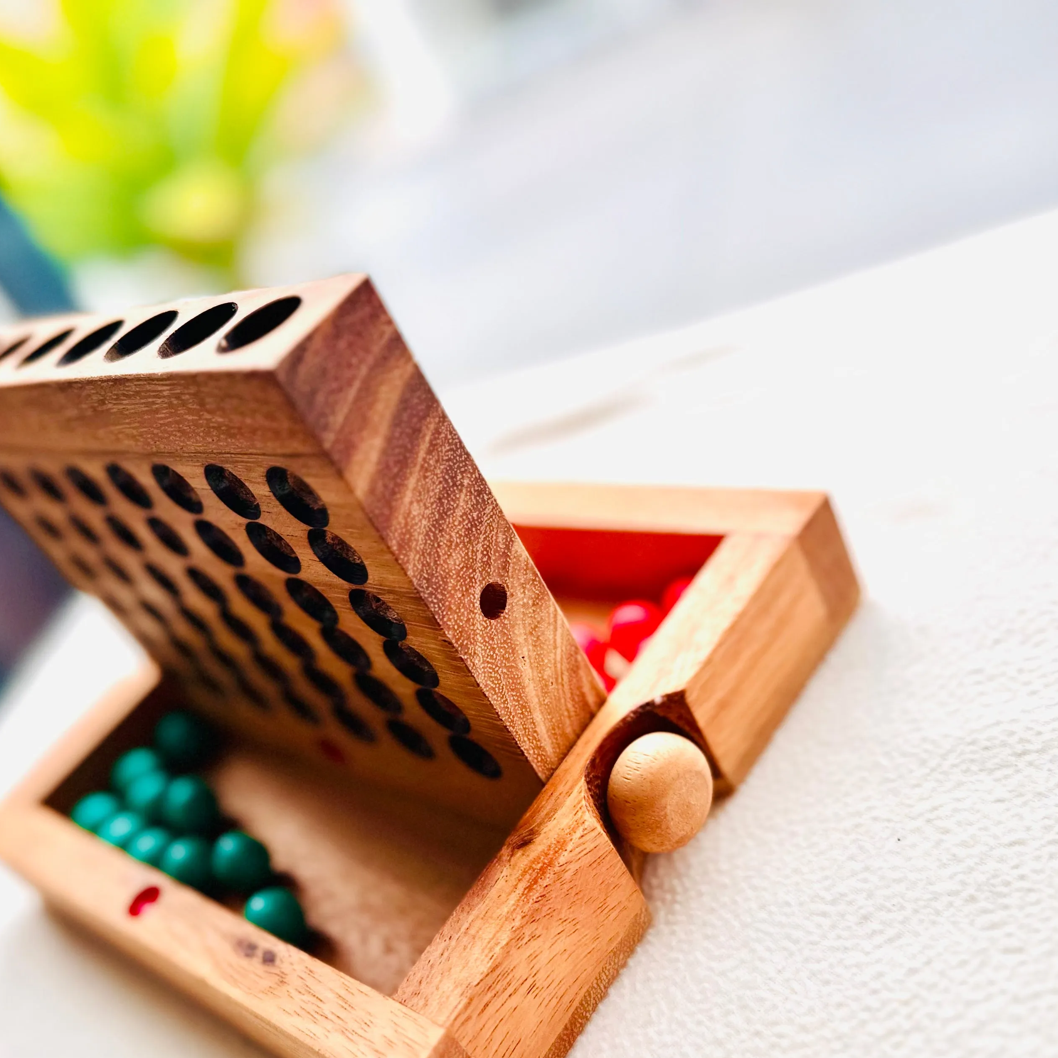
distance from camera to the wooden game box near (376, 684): 22.1 cm
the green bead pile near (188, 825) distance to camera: 26.5 cm
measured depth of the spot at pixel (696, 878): 21.5 cm
